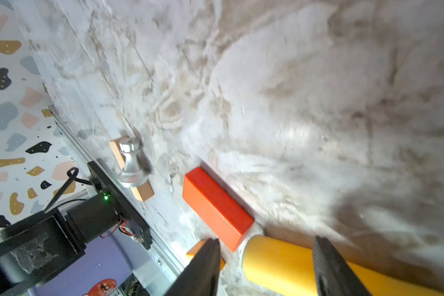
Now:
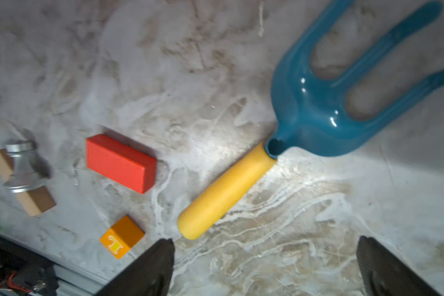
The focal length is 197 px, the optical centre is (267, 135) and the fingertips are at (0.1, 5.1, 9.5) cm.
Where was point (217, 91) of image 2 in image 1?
[380, 201]
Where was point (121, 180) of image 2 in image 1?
[215, 231]
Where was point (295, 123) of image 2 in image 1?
out of view
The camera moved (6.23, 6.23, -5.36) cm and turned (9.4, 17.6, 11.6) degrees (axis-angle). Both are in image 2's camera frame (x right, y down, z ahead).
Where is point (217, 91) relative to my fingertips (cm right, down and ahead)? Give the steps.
In image 1: (380, 201)
Lens distortion: small
Corrected for the turn = (380, 201) rotated by (-9.4, -17.6, -11.6) degrees = (327, 211)
Shift in y = 211 - 91 = 120 px
Pixels from centre = 211 - 135 = 76 px
Depth = (focal length × move down - pixels from centre × move ahead) / shift = (197 × 6.23 - 76 × (-5.36)) / 120 = (1227.31 - (-407.36)) / 120 = 1634.67 / 120 = 13.6 cm
Right of the camera ≈ -3.5 cm
Down from the camera ≈ -2.8 cm
From the fingertips = (right, down, depth) - fingertips = (-3.5, -2.8, 13.6) - (0.1, 5.1, 9.5) = (-3.6, -7.9, 4.1) cm
Would the fingertips close on that exact spot? no
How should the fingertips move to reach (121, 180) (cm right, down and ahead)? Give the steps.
In image 1: (215, 231)
Lens distortion: small
Corrected for the turn = (215, 231) rotated by (-9.4, -17.6, -11.6) degrees = (163, 310)
Shift in y = 310 - 180 = 130 px
Pixels from centre = 310 - 135 = 175 px
Depth = (focal length × move down - pixels from centre × move ahead) / shift = (197 × 6.23 - 175 × (-5.36)) / 130 = (1227.31 - (-938)) / 130 = 2165.31 / 130 = 16.7 cm
Right of the camera ≈ -12.4 cm
Down from the camera ≈ 3.5 cm
From the fingertips = (right, down, depth) - fingertips = (-12.4, 3.5, 16.7) - (0.1, 5.1, 9.5) = (-12.5, -1.6, 7.2) cm
Would the fingertips close on that exact spot? no
